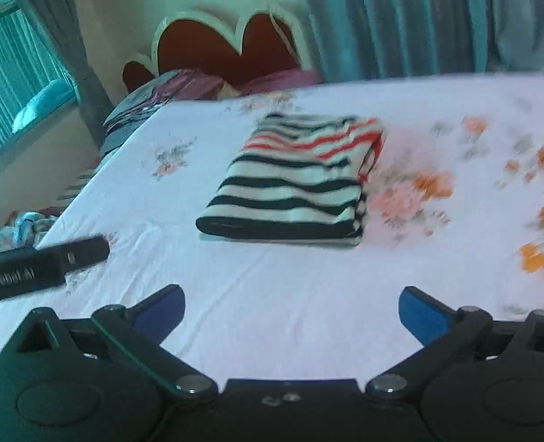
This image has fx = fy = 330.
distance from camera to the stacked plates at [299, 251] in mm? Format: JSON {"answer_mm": null}
The spot at pixel [378, 9] and the floral sheet at [501, 273]: distance in mm? Format: JSON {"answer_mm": 1524}
What's the additional depth of the spot at pixel [301, 16] compared with the spot at pixel [259, 355] in mm? Format: JSON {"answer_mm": 1213}
